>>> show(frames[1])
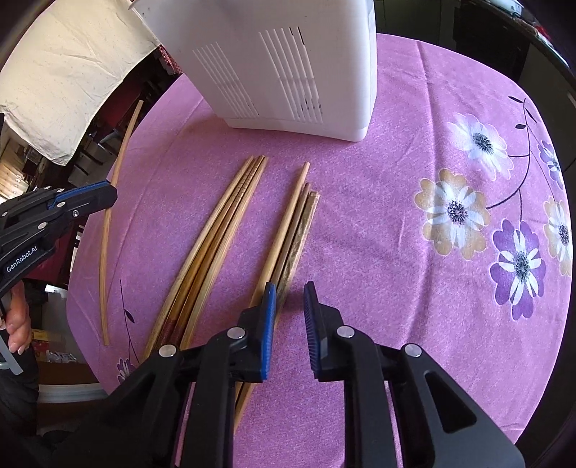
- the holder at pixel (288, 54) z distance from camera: 91 mm
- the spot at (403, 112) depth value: 150 mm
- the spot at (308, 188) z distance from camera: 148 mm
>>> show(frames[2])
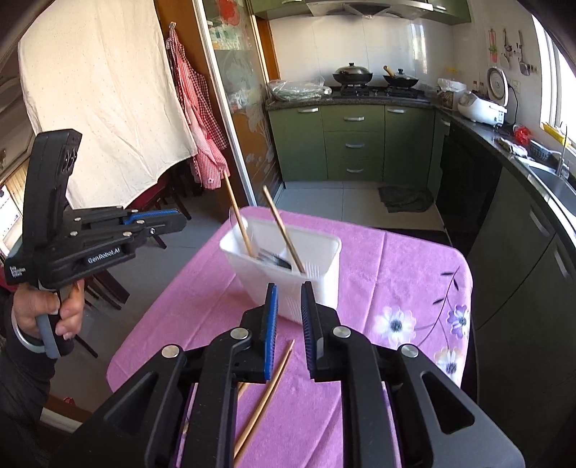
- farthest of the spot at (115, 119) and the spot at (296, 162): the spot at (296, 162)
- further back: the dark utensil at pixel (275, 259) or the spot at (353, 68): the spot at (353, 68)
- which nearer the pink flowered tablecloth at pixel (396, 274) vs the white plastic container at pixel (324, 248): the white plastic container
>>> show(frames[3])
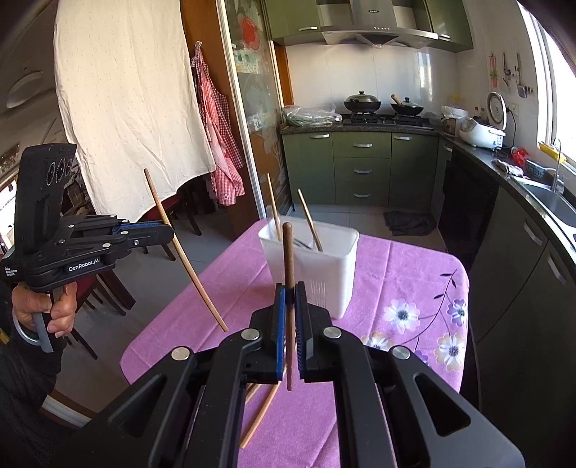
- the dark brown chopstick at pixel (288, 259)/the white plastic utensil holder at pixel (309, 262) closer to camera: the dark brown chopstick
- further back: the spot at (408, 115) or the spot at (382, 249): the spot at (408, 115)
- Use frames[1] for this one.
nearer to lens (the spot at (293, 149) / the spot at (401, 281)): the spot at (401, 281)
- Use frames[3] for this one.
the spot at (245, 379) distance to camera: 65 mm
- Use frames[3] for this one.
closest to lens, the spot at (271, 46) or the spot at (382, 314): the spot at (382, 314)
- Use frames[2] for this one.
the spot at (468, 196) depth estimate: 863 mm
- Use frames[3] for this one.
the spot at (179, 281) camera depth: 1566 mm
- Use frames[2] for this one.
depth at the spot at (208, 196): 2198 mm
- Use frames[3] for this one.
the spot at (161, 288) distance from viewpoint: 1528 mm
